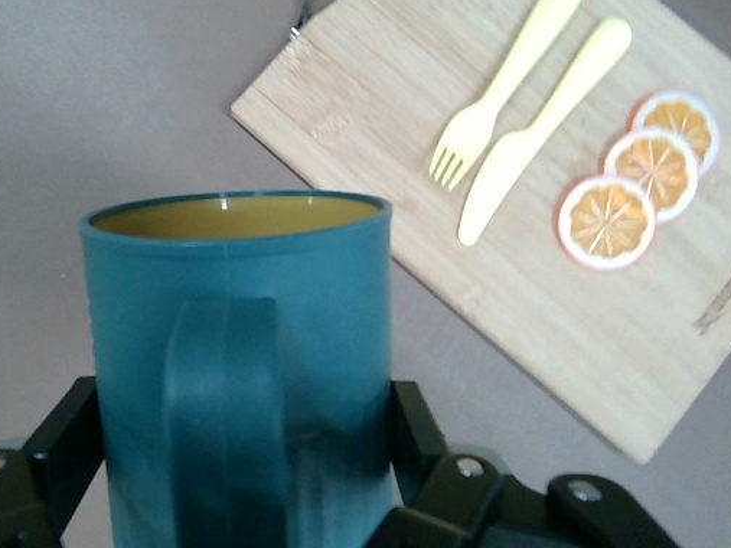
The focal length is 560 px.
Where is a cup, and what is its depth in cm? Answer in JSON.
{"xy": [241, 303], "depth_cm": 11.0}
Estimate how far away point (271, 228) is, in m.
0.17
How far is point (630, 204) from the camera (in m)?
0.34
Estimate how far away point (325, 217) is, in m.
0.16
